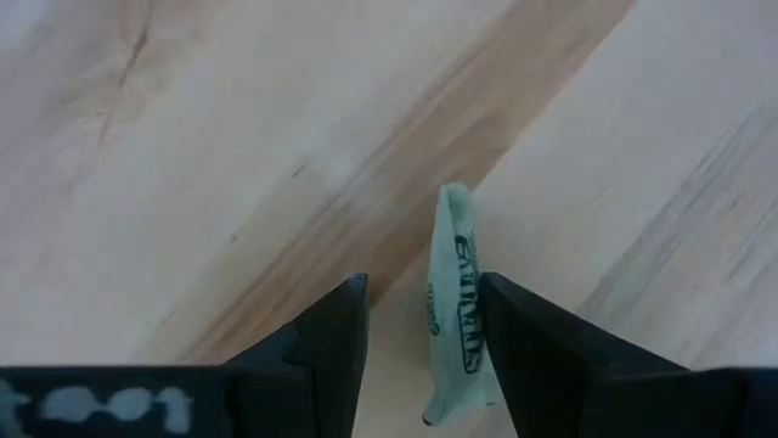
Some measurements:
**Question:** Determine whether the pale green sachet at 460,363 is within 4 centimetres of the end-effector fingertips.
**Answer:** yes

